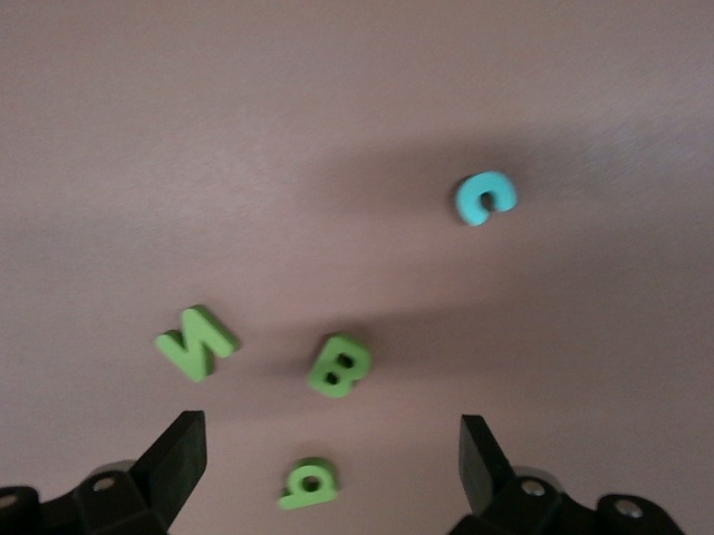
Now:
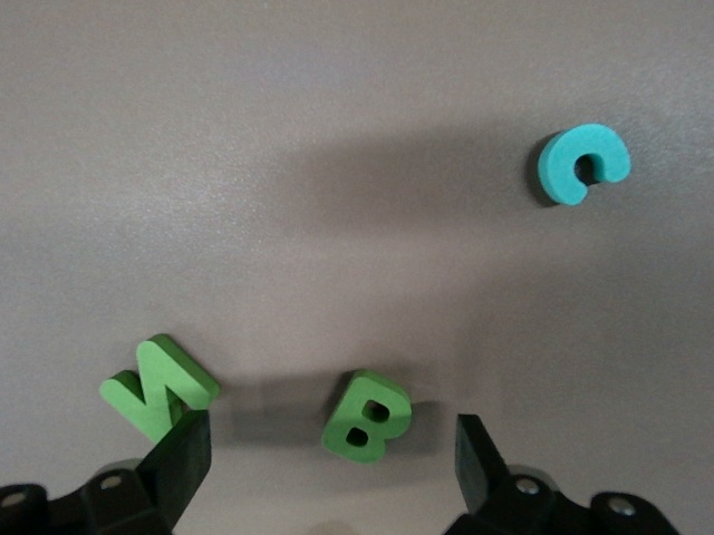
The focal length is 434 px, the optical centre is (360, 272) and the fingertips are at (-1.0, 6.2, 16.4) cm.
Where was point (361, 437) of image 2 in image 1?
[335, 378]
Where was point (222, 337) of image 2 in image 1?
[242, 307]
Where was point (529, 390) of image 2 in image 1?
[451, 349]
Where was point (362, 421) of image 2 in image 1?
[335, 368]
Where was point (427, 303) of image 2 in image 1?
[382, 288]
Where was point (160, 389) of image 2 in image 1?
[197, 342]
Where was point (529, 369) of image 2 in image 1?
[451, 335]
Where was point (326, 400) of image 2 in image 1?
[311, 352]
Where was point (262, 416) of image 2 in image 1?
[268, 362]
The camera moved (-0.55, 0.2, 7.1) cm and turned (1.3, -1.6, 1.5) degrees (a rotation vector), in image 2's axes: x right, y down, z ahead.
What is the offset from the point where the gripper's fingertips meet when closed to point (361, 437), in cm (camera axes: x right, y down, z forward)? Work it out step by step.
Match in image 1: (335, 378)
Lens distortion: small
With the camera's turn undone = (335, 378) rotated by (-1.3, 1.6, -1.5) degrees = (350, 389)
Disparity in y = 389 - 437 = -48 px
Pixels from centre = 389 - 272 = 117 px
Depth = (focal length * move down - pixels from centre * move ahead) / disparity = (434 * 0.2 - 117 * 7.1) / (-48) = (86.8 - 830.7) / (-48) = -743.9 / (-48) = 15.5 cm
Right of the camera = (x - centre x) * depth / focal length = (361 - 360) * 15.5 / 434 = 0.0 cm
Down from the camera = (y - centre y) * depth / focal length = (437 - 272) * 15.5 / 434 = 5.9 cm
Offset = (right, down, depth) - fingertips = (0.0, 5.9, 15.5) - (-1.0, 6.2, 16.4) = (1.0, -0.3, -0.9) cm
Would closing now pinch that exact spot? yes
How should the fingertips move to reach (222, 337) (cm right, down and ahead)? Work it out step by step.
Match in image 1: (242, 307)
Lens distortion: small
With the camera's turn undone = (242, 307) rotated by (-1.3, 1.6, -1.5) degrees = (256, 320)
Disparity in x = 256 - 222 = 34 px
Pixels from centre = 256 - 360 = -104 px
Depth = (focal length * move right - pixels from centre * move ahead) / disparity = (434 * (-0.55) - (-104) * 7.1) / 34 = (-238.7 - (-738.4)) / 34 = 499.7 / 34 = 14.7 cm
Right of the camera = (x - centre x) * depth / focal length = (222 - 360) * 14.7 / 434 = -4.7 cm
Down from the camera = (y - centre y) * depth / focal length = (337 - 272) * 14.7 / 434 = 2.2 cm
Offset = (right, down, depth) - fingertips = (-4.7, 2.2, 14.7) - (-1.0, 6.2, 16.4) = (-3.7, -4.0, -1.7) cm
Would closing now pinch that exact spot? no
